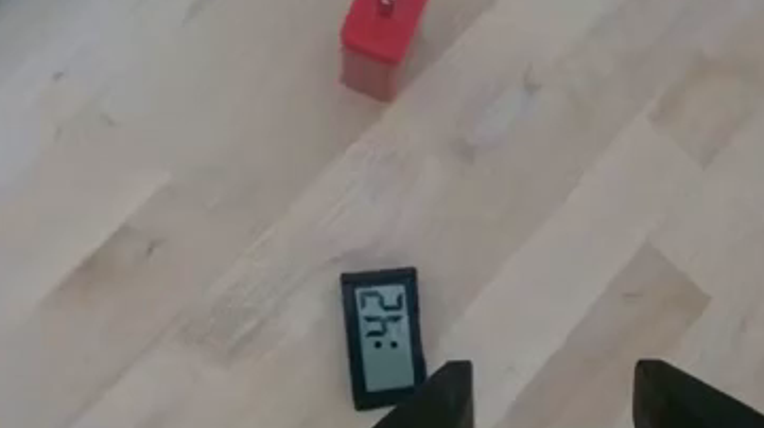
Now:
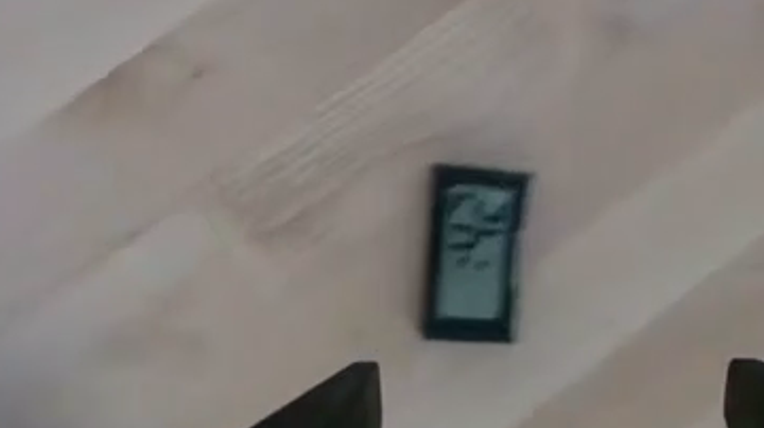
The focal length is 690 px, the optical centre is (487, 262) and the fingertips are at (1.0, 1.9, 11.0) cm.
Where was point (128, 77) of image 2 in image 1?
[100, 261]
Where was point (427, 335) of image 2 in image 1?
[362, 407]
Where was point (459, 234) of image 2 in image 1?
[371, 324]
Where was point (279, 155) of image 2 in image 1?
[223, 294]
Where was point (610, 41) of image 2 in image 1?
[460, 161]
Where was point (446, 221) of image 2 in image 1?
[360, 316]
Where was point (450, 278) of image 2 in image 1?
[372, 359]
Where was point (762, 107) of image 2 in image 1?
[588, 182]
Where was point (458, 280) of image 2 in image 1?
[378, 360]
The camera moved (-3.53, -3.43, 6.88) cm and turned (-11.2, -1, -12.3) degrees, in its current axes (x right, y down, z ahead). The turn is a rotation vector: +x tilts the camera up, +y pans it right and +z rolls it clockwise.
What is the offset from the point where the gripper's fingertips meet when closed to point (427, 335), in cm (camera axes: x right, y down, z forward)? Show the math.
Same point in image 1: (362, 407)
Lens distortion: small
Without the rotation = (362, 407) rotated by (11.2, 1, 12.3) degrees = (363, 243)
Shift in y = 243 - 335 = -92 px
Pixels from centre = 243 - 262 = -19 px
Depth = (focal length · move down - pixels from centre · move ahead) / shift = (690 · (-3.43) - (-19) · 6.88) / (-92) = (-2366.7 - (-130.72)) / (-92) = -2235.98 / (-92) = 24.3 cm
Right of the camera = (x - centre x) · depth / focal length = (427 - 487) · 24.3 / 690 = -2.1 cm
Down from the camera = (y - centre y) · depth / focal length = (335 - 262) · 24.3 / 690 = 2.6 cm
Offset = (right, down, depth) - fingertips = (-2.1, 2.6, 24.3) - (1.0, 1.9, 11.0) = (-3.1, 0.7, 13.3) cm
Is that point where the fingertips would close? no
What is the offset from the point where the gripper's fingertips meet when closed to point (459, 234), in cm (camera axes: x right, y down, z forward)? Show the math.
Same point in image 1: (371, 324)
Lens distortion: small
Without the rotation = (371, 324) rotated by (11.2, 1, 12.3) degrees = (387, 165)
Shift in x = 387 - 459 = -72 px
Pixels from centre = 387 - 487 = -100 px
Depth = (focal length · move right - pixels from centre · move ahead) / shift = (690 · (-3.53) - (-100) · 6.88) / (-72) = (-2435.7 - (-688)) / (-72) = -1747.7 / (-72) = 24.3 cm
Right of the camera = (x - centre x) · depth / focal length = (459 - 487) · 24.3 / 690 = -1.0 cm
Down from the camera = (y - centre y) · depth / focal length = (234 - 262) · 24.3 / 690 = -1.0 cm
Offset = (right, down, depth) - fingertips = (-1.0, -1.0, 24.3) - (1.0, 1.9, 11.0) = (-2.0, -2.9, 13.3) cm
Is that point where the fingertips would close? no
